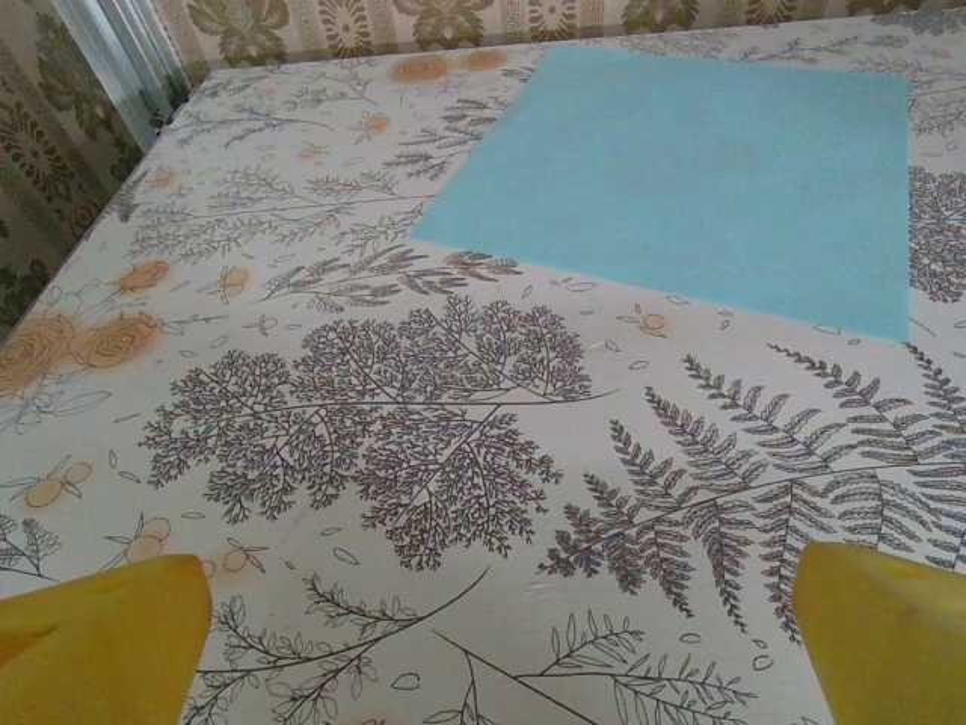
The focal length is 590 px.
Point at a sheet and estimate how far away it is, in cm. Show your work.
Position in the image: (710, 174)
Opposite edges: (496, 124), (910, 212)
Apparent span = √((910 - 496)² + (212 - 124)²) = 423 px
Real span ≈ 19.6 cm
Depth = focal length × real span / apparent span = 590 × 19.6 / 423 = 27.3 cm
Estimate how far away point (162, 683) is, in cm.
8.3
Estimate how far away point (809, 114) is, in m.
0.293
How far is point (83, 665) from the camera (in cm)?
6.8
